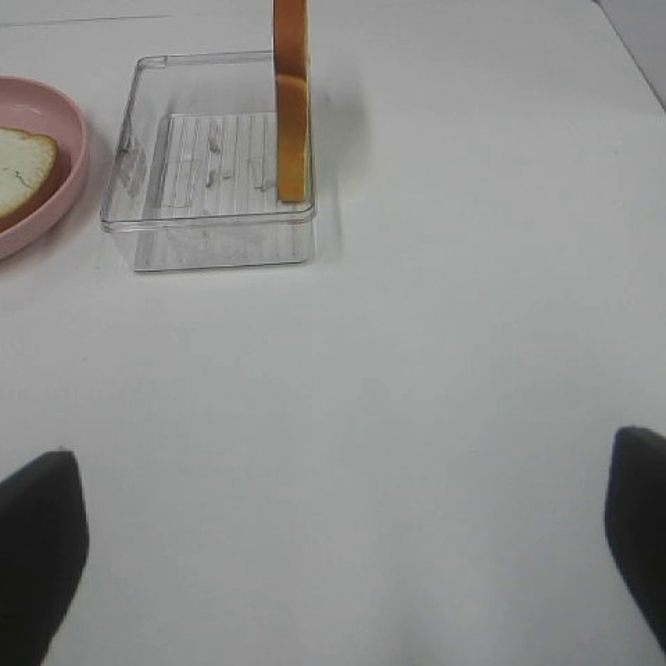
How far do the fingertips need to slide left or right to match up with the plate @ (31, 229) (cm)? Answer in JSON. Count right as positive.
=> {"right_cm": -19.0}
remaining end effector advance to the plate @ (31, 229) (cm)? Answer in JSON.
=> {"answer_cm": 34.7}
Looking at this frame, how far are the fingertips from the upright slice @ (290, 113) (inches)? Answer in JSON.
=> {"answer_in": 13.9}
